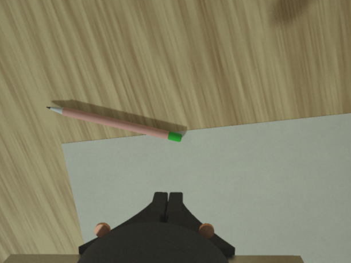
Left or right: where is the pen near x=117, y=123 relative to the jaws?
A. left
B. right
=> A
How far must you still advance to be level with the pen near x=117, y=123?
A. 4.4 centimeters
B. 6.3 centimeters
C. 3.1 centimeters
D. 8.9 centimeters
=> D
